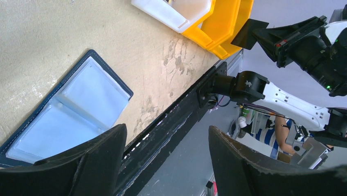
### Sideways distance, fingertips to the holder at (233, 25)?
(a) 14.0 centimetres left (b) 14.0 centimetres right
(b) 14.0 centimetres right

